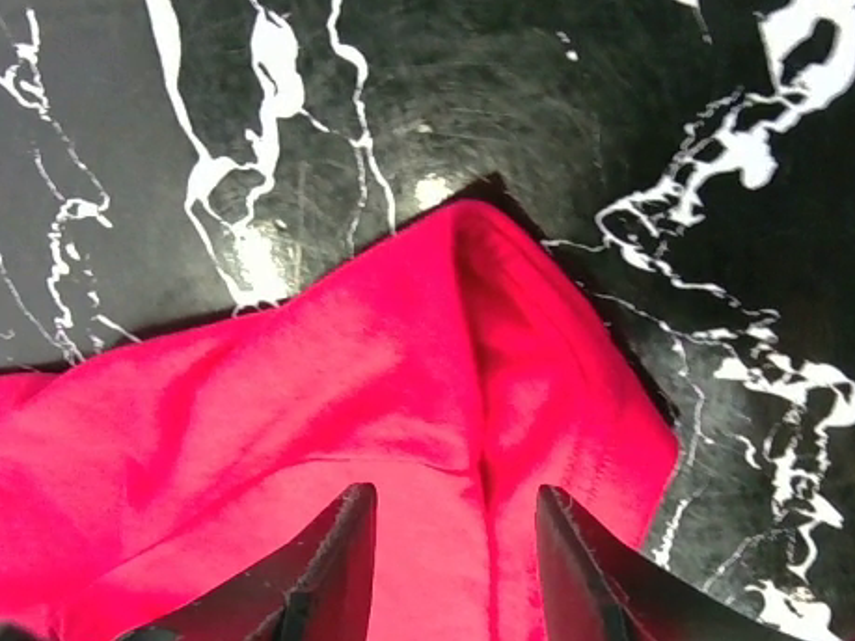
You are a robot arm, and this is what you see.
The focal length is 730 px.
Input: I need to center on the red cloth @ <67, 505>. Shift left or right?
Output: left
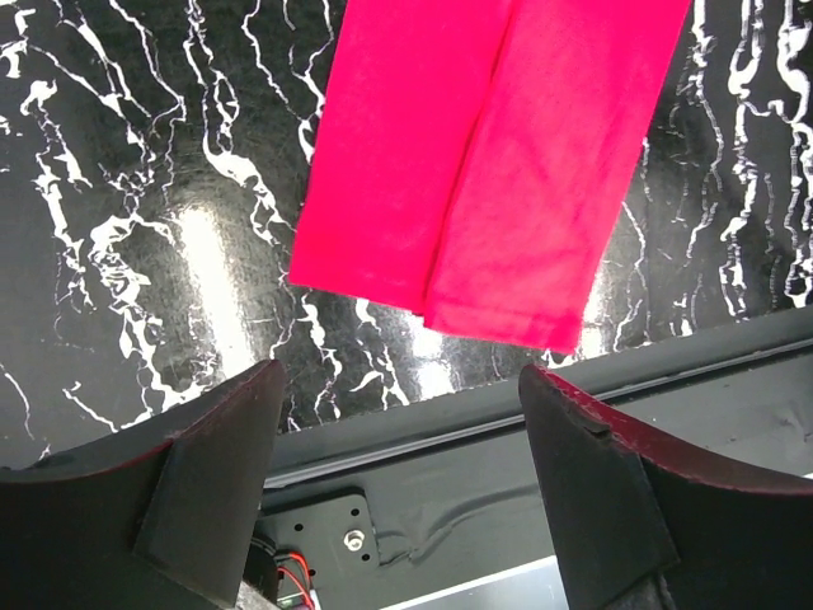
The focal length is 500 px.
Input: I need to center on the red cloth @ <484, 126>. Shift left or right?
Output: right
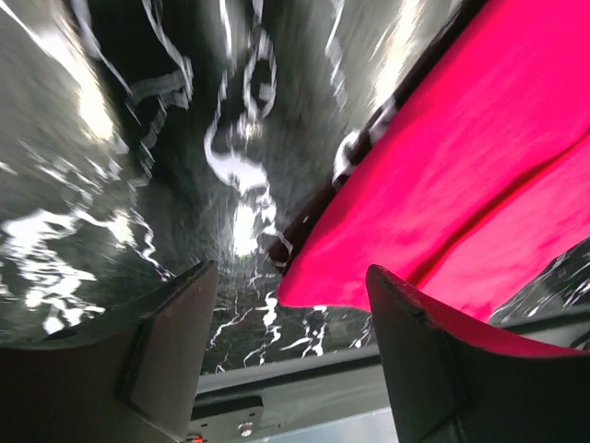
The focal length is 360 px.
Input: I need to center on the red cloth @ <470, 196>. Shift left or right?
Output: right
